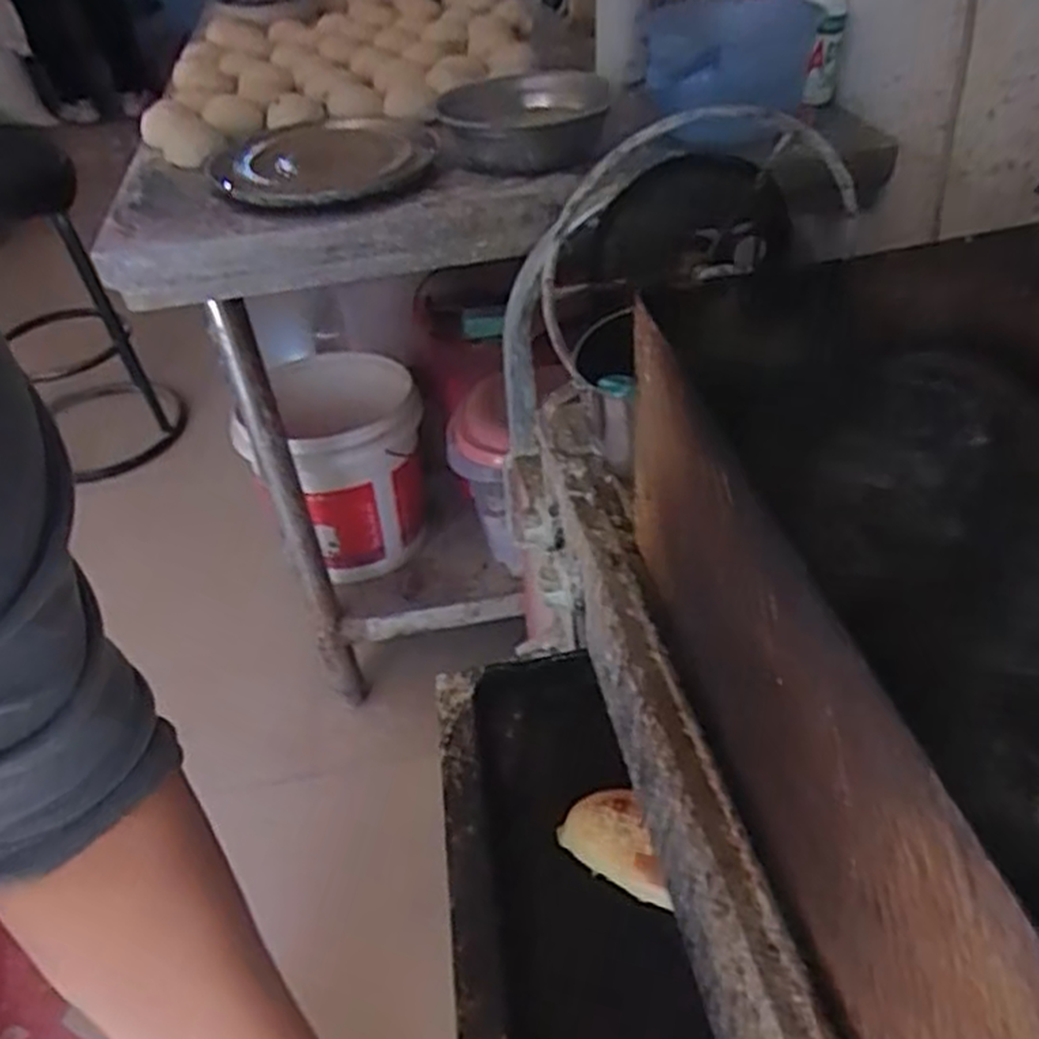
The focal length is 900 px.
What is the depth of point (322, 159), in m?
0.895
